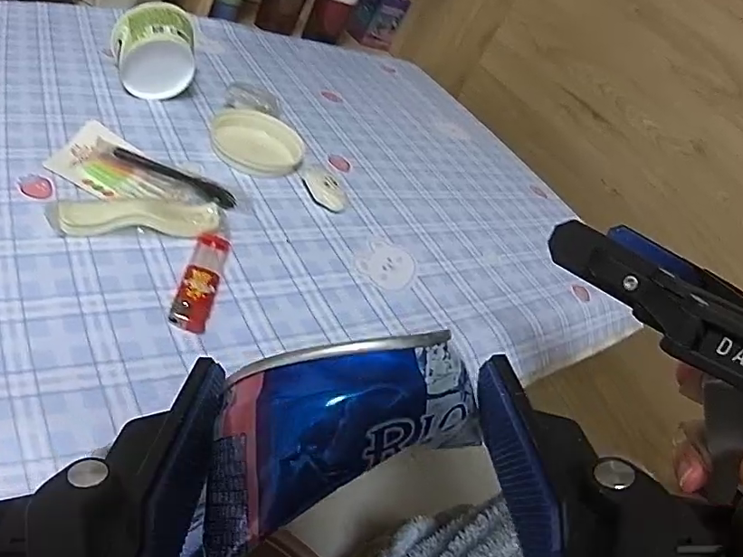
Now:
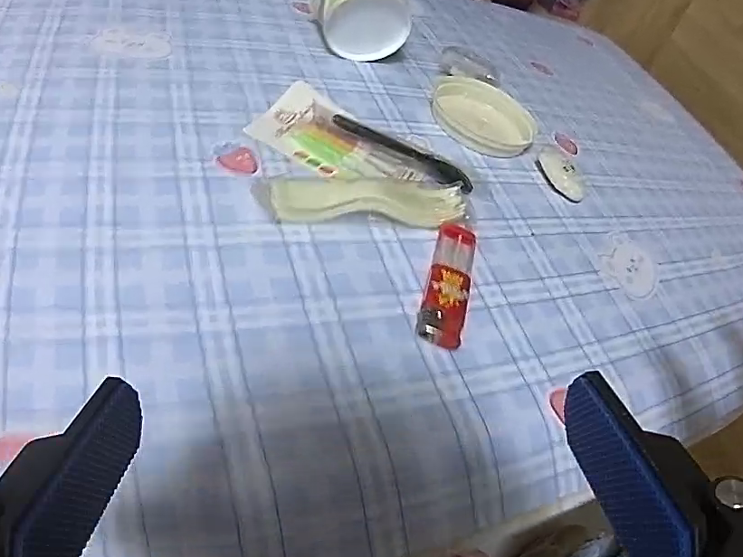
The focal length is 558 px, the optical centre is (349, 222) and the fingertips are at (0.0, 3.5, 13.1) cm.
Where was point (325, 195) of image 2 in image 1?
[100, 213]
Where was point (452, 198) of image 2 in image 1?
[209, 212]
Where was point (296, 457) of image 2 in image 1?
[66, 412]
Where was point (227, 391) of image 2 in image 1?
[17, 363]
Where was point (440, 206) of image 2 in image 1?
[197, 220]
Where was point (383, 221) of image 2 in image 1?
[150, 232]
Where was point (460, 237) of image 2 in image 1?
[213, 244]
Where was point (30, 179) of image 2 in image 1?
out of view
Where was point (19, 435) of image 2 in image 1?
out of view
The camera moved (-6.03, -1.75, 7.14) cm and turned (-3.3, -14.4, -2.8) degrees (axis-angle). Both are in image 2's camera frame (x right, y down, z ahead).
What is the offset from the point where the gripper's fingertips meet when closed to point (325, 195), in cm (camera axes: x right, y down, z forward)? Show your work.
Match in image 1: (100, 213)
Lens distortion: too large to triangulate
Estimated depth ~ 30.7 cm
Right of the camera = (x - centre x) * depth / focal length = (325 - 349) * 30.7 / 558 = -1.3 cm
Down from the camera = (y - centre y) * depth / focal length = (195 - 222) * 30.7 / 558 = -1.5 cm
Offset = (right, down, depth) - fingertips = (-1.3, -1.5, 30.7) - (0.0, 3.5, 13.1) = (-1.3, -5.0, 17.6) cm
Between the fingers? no
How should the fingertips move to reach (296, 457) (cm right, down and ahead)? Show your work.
Match in image 1: (66, 412)
Lens distortion: too large to triangulate
Estimated depth ~ 20.7 cm
Right of the camera ~ -2.1 cm
Down from the camera ~ 9.3 cm
Offset = (right, down, depth) - fingertips = (-2.1, 9.3, 20.7) - (0.0, 3.5, 13.1) = (-2.1, 5.8, 7.6) cm
Between the fingers? no
